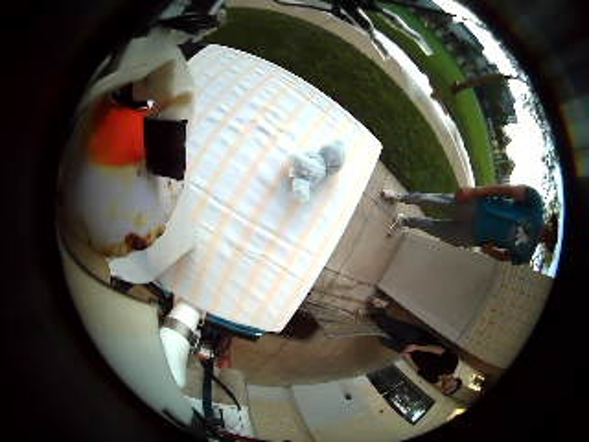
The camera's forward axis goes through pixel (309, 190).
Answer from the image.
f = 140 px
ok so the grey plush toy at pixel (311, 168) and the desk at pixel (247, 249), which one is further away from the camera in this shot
desk

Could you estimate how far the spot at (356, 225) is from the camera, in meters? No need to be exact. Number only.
1.27

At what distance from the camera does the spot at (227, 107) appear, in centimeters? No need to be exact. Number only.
27

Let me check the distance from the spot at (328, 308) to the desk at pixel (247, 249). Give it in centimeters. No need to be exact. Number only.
88

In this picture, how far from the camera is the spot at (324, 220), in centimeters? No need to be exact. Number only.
36

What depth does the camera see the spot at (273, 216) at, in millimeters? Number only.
323

